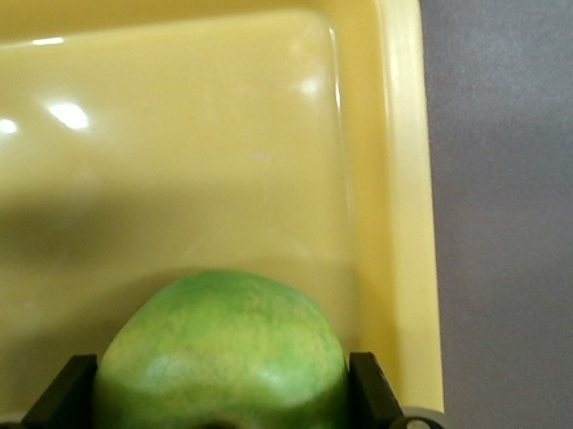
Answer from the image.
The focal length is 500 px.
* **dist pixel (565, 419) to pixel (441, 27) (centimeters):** 16.0
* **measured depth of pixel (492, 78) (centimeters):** 18.8
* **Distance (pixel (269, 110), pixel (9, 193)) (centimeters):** 10.8
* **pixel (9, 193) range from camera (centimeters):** 19.1
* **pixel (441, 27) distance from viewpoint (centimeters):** 18.5
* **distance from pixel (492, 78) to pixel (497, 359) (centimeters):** 10.9
